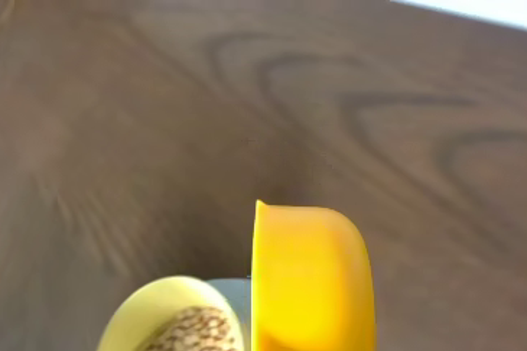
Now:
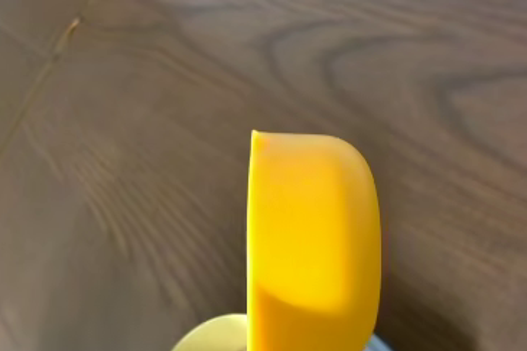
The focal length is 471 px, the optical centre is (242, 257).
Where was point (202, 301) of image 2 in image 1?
[144, 271]
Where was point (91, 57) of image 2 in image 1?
[39, 33]
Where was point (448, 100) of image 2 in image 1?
[356, 116]
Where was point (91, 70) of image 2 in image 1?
[38, 46]
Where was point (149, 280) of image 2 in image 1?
[93, 251]
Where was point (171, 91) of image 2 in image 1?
[120, 78]
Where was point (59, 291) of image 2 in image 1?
[1, 258]
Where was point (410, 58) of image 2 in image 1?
[330, 77]
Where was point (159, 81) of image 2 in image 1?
[109, 67]
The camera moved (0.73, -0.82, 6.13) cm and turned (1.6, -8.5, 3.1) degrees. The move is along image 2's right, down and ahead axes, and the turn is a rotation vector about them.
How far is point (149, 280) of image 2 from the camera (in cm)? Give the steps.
Same point in image 1: (93, 251)
Lens distortion: small
Without the rotation = (93, 251) rotated by (-1.6, 8.5, -3.1) degrees = (167, 270)
Parallax in x = 167 − 149 = 18 px
Pixels from centre = 167 − 242 = -75 px
Depth = (focal length × move right − pixels from centre × move ahead) / parallax = (471 × 0.73 − (-75) × 6.13) / 18 = (343.83 − (-459.75)) / 18 = 803.58 / 18 = 44.6 cm
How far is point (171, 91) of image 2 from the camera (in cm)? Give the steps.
Same point in image 1: (120, 78)
Lens distortion: small
Without the rotation = (120, 78) rotated by (-1.6, 8.5, -3.1) degrees = (184, 102)
Parallax in x = 184 − 171 = 13 px
Pixels from centre = 184 − 242 = -58 px
Depth = (focal length × move right − pixels from centre × move ahead) / parallax = (471 × 0.73 − (-58) × 6.13) / 13 = (343.83 − (-355.54)) / 13 = 699.37 / 13 = 53.8 cm
